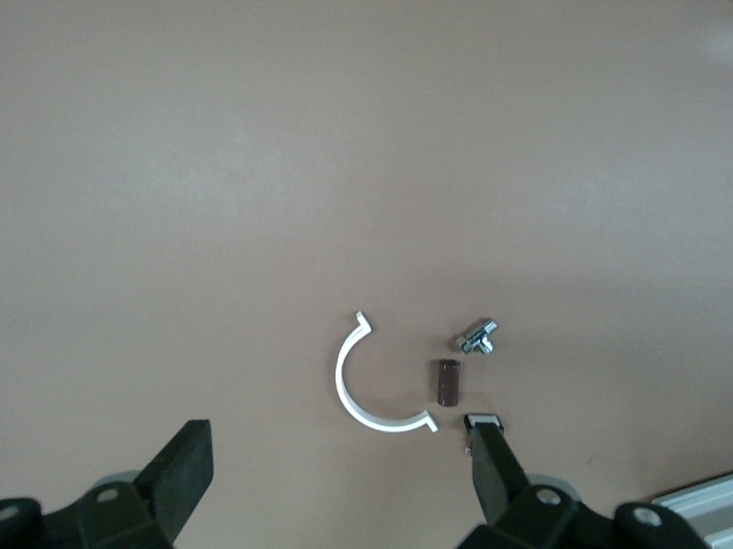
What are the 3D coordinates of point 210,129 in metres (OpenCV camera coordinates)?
(-0.214, -0.200, 0.591)

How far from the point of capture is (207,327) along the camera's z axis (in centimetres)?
62.7

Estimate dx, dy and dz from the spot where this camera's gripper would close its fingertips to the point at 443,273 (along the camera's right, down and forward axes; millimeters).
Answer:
(113, -70, 457)

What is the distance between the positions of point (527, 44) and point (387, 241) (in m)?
0.320

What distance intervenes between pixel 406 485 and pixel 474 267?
34.1cm

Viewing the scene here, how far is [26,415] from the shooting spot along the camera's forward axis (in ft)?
2.098

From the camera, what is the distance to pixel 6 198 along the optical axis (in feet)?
1.965

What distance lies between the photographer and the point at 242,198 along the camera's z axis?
23.77 inches

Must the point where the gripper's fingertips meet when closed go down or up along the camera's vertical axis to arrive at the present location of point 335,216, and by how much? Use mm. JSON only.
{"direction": "up", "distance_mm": 148}

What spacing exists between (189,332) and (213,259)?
11.1 centimetres

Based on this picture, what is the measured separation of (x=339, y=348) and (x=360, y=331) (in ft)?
0.144

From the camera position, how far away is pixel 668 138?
0.600 metres

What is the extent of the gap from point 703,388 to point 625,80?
45.7 centimetres

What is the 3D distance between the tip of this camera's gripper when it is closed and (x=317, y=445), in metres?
0.524

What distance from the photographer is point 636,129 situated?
59.8 cm

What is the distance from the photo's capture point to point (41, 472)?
651 millimetres

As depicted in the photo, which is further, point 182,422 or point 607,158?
point 182,422

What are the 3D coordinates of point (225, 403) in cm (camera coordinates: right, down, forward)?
(-21.0, 18.0, 64.1)

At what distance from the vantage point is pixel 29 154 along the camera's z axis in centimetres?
59.2

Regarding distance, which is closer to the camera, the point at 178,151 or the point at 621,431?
the point at 178,151

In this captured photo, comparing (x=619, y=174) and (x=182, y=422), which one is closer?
(x=619, y=174)

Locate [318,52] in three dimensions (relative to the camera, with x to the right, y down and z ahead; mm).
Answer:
(-67, -299, 580)

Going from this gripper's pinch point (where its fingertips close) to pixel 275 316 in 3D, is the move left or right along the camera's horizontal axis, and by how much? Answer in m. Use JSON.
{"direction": "left", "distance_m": 0.123}

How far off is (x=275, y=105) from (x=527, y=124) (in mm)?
339

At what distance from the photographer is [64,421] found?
0.642 meters
